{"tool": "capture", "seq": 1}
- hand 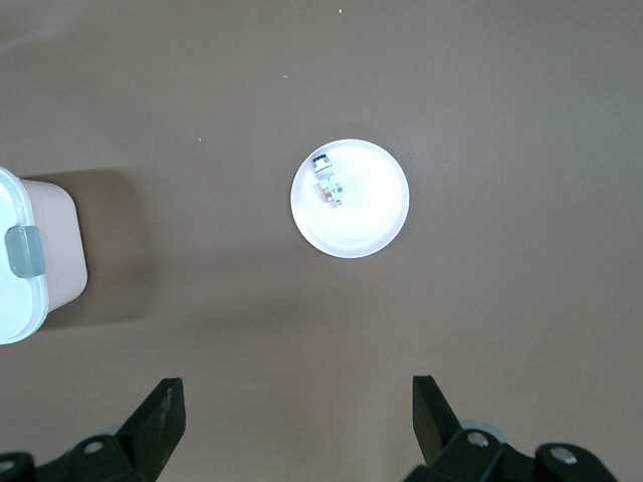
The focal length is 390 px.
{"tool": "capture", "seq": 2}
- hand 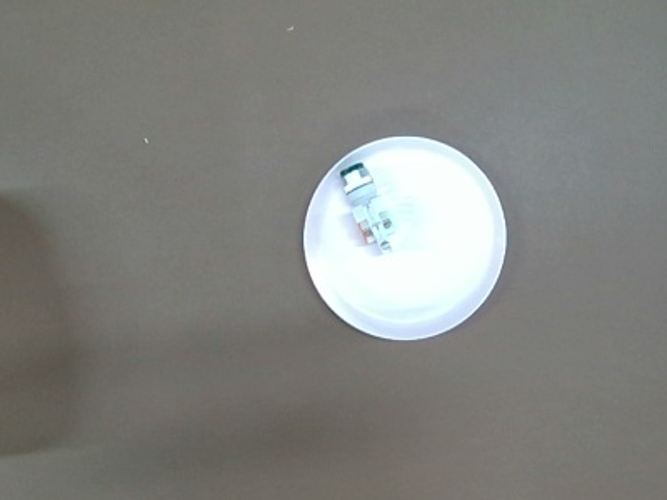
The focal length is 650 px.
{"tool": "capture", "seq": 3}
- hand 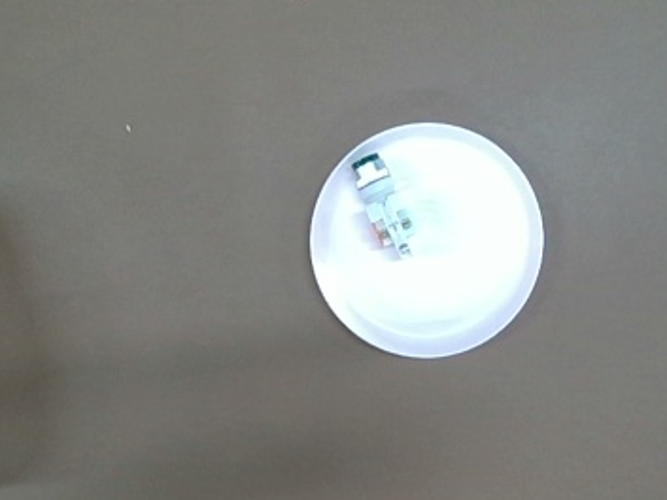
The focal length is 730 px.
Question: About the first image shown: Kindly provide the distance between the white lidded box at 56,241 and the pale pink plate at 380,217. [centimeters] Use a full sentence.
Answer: The 3D distance between the white lidded box at 56,241 and the pale pink plate at 380,217 comes to 48.1 cm.

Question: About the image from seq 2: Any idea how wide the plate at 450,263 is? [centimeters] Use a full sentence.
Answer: The width of the plate at 450,263 is 18.5 cm.

